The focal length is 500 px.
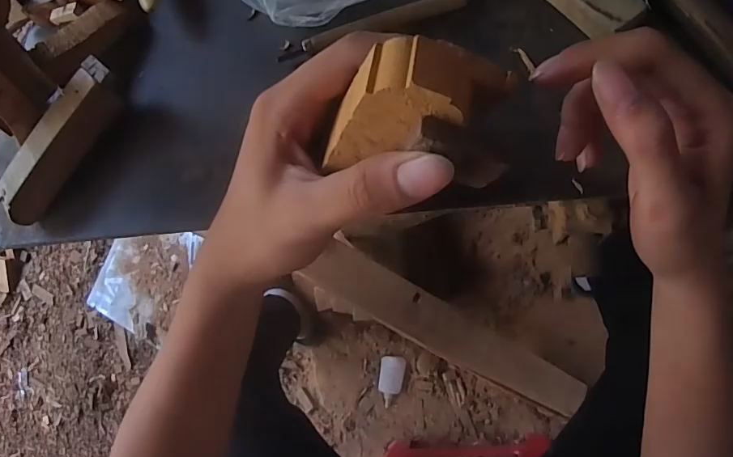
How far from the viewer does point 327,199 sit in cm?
18.5

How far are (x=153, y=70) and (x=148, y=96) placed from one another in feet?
0.075

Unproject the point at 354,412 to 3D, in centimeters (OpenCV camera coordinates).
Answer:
(-2.4, 41.1, 106.3)

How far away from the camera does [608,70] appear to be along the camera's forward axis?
5.92 inches

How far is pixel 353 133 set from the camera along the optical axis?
18.0cm

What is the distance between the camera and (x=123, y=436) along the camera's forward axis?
0.267 m

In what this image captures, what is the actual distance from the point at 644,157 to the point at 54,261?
1.563 m

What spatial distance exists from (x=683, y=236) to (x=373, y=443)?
38.59 inches

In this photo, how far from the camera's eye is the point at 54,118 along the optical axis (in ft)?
0.967

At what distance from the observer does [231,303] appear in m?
0.247

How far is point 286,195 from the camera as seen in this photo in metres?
0.202

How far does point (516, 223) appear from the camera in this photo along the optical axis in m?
1.020

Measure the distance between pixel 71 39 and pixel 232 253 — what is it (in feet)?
0.810

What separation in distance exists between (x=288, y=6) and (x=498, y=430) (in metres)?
0.945

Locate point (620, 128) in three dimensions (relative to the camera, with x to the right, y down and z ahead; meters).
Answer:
(0.089, -0.035, 0.156)

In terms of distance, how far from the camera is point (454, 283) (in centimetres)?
100.2

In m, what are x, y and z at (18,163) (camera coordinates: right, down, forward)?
(-0.248, -0.047, 0.293)
